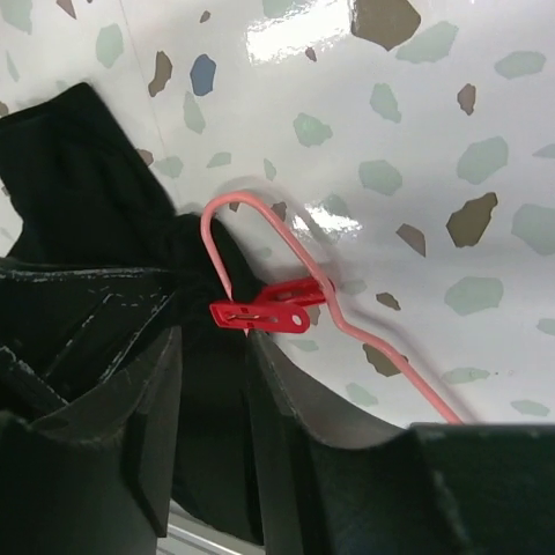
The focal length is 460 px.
1. Do you know how far the fingertips are from the garment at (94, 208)?
10.9 centimeters
2. Going 4.2 centimeters along the direction the fingers point: short of the red clip at (275, 311) still? Answer yes or no.
no
3. For alignment with the red clip at (275, 311), what lateral step should the arm take?
right by 2.5 centimeters
